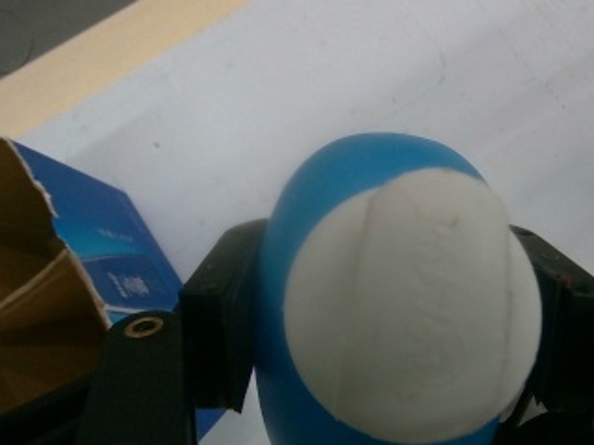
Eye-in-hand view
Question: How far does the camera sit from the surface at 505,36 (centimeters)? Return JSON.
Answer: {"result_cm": 43.2}

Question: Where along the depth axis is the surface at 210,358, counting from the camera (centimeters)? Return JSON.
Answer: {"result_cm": 7.4}

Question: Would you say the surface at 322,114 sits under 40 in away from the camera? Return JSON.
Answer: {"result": true}

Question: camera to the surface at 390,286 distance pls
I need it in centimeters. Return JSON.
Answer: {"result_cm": 5.9}

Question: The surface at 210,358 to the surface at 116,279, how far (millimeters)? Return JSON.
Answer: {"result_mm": 265}

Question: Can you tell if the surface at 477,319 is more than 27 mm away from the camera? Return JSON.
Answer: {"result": true}

